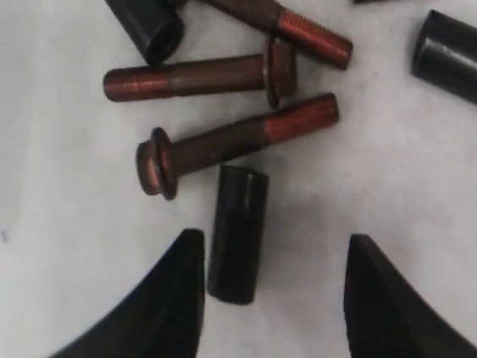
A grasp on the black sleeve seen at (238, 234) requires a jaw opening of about 1.7 centimeters.
